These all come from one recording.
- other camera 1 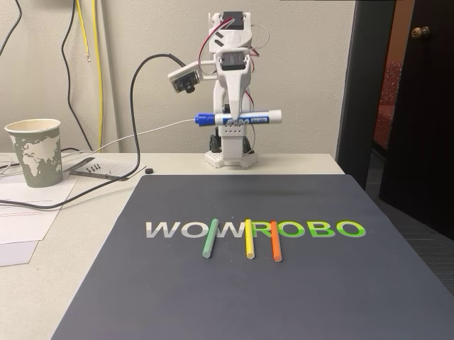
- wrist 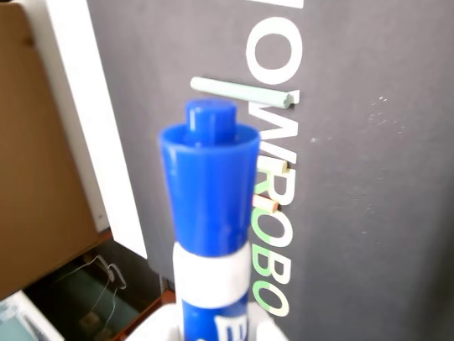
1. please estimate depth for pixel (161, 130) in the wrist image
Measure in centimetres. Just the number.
28
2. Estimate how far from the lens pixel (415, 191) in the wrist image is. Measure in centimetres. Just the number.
17
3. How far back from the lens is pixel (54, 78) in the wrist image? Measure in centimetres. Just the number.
43
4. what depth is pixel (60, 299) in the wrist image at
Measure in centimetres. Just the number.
203
